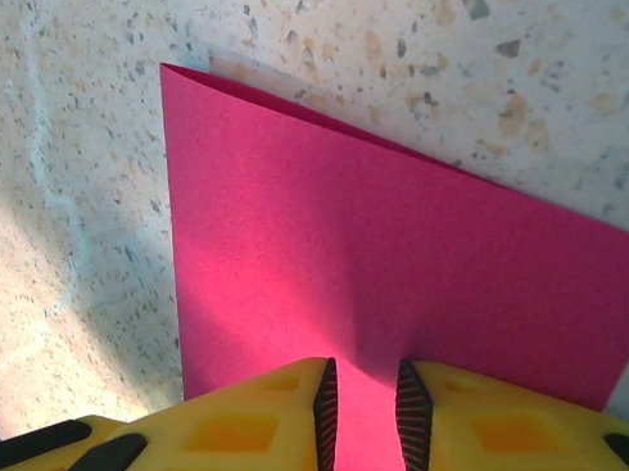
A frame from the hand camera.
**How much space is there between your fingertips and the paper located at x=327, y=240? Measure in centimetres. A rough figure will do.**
3 cm

